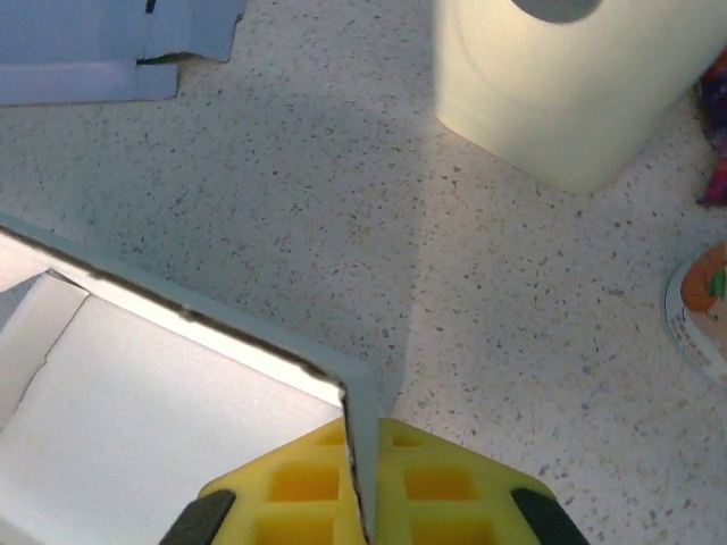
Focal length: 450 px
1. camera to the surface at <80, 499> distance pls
around 21.5 cm
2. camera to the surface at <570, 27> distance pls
around 15.9 cm
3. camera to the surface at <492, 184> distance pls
around 25.5 cm
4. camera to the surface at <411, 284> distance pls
around 24.2 cm
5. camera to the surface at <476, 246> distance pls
around 24.4 cm
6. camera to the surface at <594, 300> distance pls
around 22.7 cm
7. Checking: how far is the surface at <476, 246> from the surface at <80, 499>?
around 23.8 cm
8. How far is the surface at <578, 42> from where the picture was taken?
around 16.1 cm
